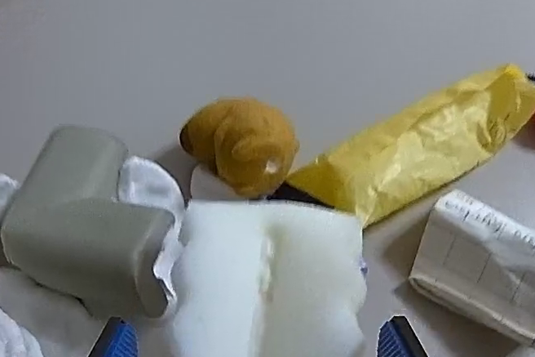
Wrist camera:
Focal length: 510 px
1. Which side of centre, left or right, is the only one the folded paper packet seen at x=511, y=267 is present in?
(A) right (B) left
A
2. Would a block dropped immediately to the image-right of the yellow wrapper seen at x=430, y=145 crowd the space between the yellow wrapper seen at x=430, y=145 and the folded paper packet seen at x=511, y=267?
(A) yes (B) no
A
